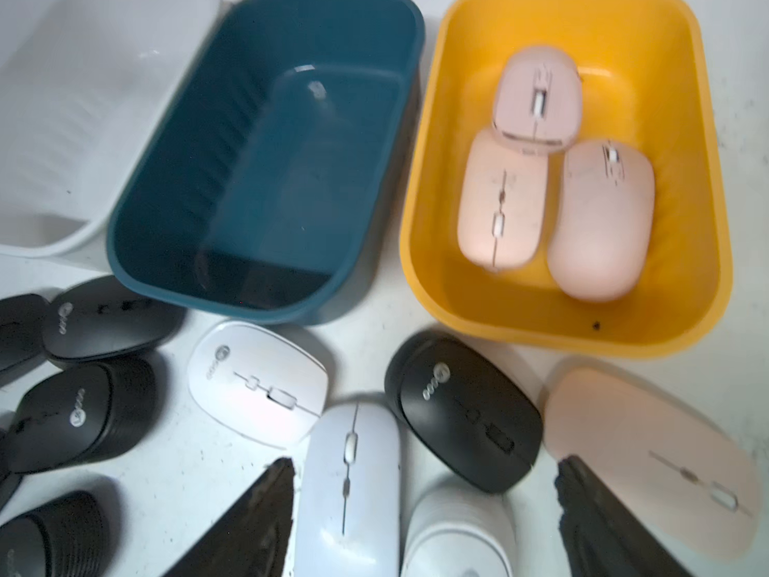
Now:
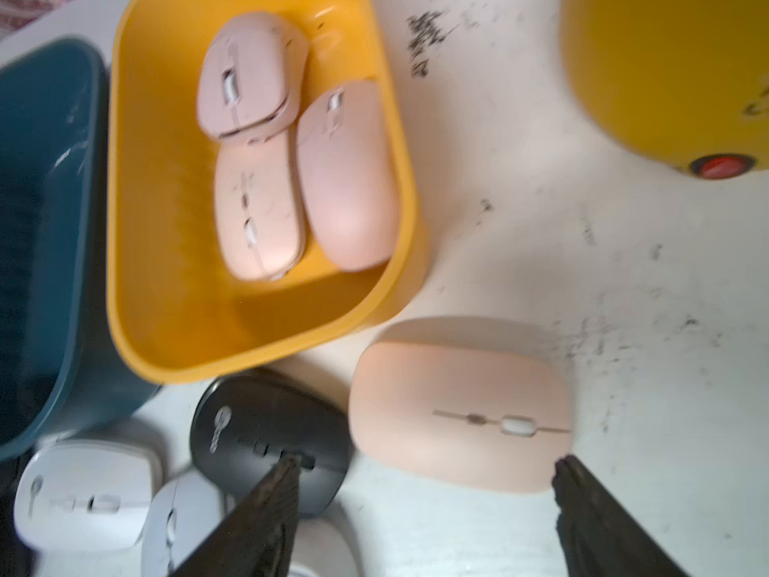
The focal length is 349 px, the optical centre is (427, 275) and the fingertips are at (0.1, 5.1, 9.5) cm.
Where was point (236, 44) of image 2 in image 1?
[552, 73]
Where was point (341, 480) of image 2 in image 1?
[525, 473]
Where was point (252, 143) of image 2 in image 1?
[525, 153]
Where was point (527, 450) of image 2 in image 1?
[728, 522]
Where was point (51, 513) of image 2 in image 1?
[231, 383]
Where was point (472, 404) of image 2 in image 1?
[686, 461]
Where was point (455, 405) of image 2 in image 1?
[669, 455]
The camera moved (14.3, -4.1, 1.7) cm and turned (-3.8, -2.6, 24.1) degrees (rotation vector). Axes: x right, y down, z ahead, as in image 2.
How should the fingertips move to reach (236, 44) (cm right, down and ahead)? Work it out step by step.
In image 1: (552, 73)
Lens distortion: small
Without the rotation = (552, 73) rotated by (3.8, 2.6, -24.1) degrees = (471, -1)
Disparity in x = 471 - 236 = 235 px
Pixels from centre = 471 - 427 = 44 px
Depth = (focal length * move right - pixels from centre * move ahead) / disparity = (349 * 14.3 - 44 * 1.7) / 235 = (4990.7 - 74.8) / 235 = 4915.9 / 235 = 20.9 cm
Right of the camera ≈ -11.5 cm
Down from the camera ≈ -12.9 cm
From the fingertips = (right, down, depth) - fingertips = (-11.5, -12.9, 20.9) - (0.1, 5.1, 9.5) = (-11.6, -18.0, 11.4) cm
Between the fingers? no
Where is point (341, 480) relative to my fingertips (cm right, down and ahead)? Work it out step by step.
In image 1: (525, 473)
Lens distortion: small
Without the rotation = (525, 473) rotated by (3.8, 2.6, -24.1) degrees = (606, 388)
Disparity in x = 606 - 341 = 265 px
Pixels from centre = 606 - 427 = 179 px
Depth = (focal length * move right - pixels from centre * move ahead) / disparity = (349 * 14.3 - 179 * 1.7) / 265 = (4990.7 - 304.3) / 265 = 4686.4 / 265 = 17.7 cm
Right of the camera ≈ -4.4 cm
Down from the camera ≈ 9.7 cm
From the fingertips = (right, down, depth) - fingertips = (-4.4, 9.7, 17.7) - (0.1, 5.1, 9.5) = (-4.5, 4.6, 8.2) cm
Between the fingers? no
